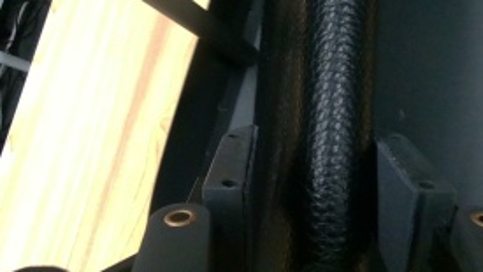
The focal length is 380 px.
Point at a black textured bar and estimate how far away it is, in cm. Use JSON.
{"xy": [313, 181], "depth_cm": 9.3}
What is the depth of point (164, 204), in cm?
18.4
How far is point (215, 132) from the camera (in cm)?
20.1
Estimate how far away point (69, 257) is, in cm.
24.8
